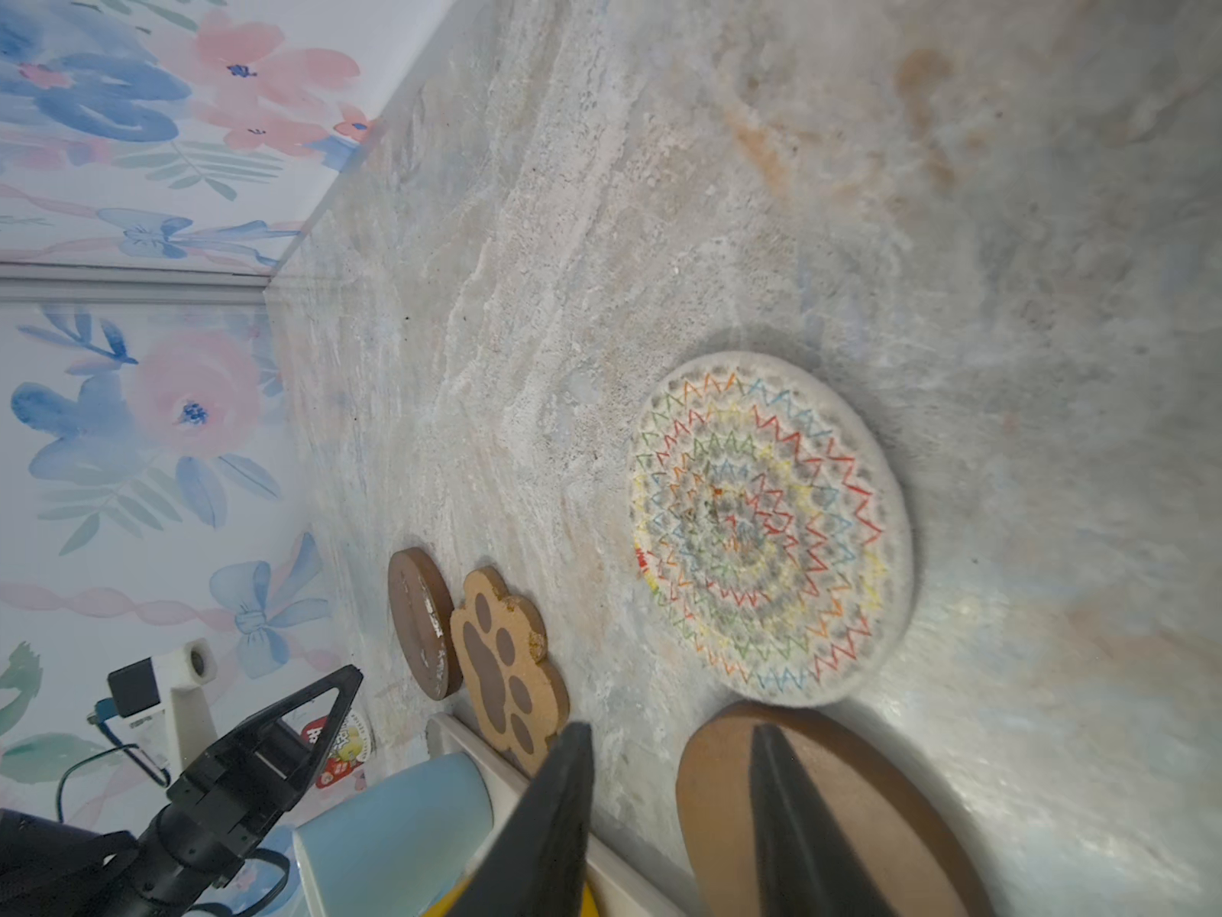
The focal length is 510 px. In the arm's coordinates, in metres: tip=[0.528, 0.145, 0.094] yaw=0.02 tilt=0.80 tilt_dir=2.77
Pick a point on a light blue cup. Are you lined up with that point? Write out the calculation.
Light blue cup: pixel (386, 848)
Going straight down, the gripper lands at: (842, 608)
Gap right in the picture ≈ -0.253 m
Gap up in the picture ≈ -0.213 m
Picture right, in the arm's axes = (cos(yaw), sin(yaw)) = (cos(0.02), sin(0.02)) = (1.000, 0.020)
Picture up, in the arm's axes = (-sin(yaw), cos(yaw)) = (-0.020, 1.000)
Move = gap right · picture right + gap up · picture up = -0.253 · (1.000, 0.020) + (-0.213) · (-0.020, 1.000) = (-0.249, -0.218) m
New position = tip + move = (0.528, 0.145) + (-0.249, -0.218) = (0.279, -0.073) m
Length of the move = √((-0.249)² + (-0.218)²) = 0.331 m
Lined up (within 0.02 m)? 0.331 ≥ 0.02, so no
